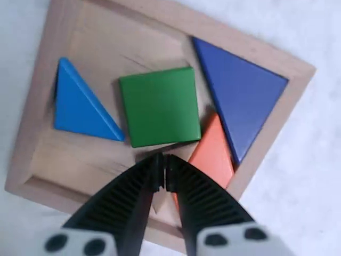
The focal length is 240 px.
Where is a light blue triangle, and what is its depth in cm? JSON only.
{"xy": [80, 106], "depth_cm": 11.5}
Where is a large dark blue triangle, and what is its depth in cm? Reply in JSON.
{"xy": [239, 91], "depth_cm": 11.0}
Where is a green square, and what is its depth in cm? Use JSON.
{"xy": [160, 106], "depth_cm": 11.3}
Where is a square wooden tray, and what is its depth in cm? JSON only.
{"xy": [43, 134], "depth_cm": 12.5}
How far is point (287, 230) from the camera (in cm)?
14.3
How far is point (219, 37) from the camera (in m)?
0.104
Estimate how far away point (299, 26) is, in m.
0.110
